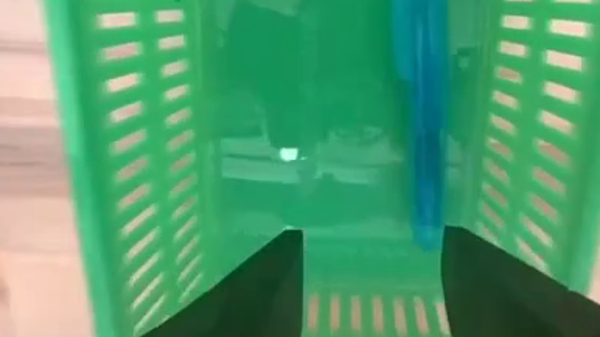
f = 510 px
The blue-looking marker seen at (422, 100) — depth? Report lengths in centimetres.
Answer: 15.3
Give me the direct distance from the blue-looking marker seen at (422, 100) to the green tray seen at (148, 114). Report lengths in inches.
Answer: 3.1
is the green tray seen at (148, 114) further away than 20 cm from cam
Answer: No.
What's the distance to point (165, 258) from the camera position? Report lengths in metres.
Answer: 0.147
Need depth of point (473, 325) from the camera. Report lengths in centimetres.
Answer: 8.8
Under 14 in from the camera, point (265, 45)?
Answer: Yes.
